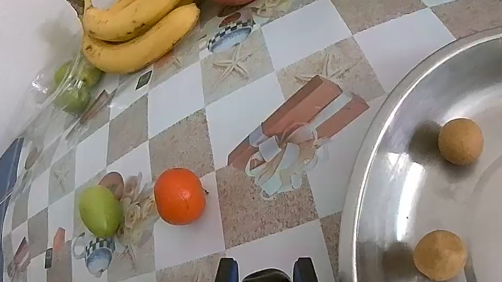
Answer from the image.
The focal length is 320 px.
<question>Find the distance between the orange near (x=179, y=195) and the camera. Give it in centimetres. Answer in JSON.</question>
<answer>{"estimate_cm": 20.5}</answer>
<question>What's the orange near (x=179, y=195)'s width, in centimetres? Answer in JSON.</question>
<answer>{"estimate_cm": 3.5}</answer>
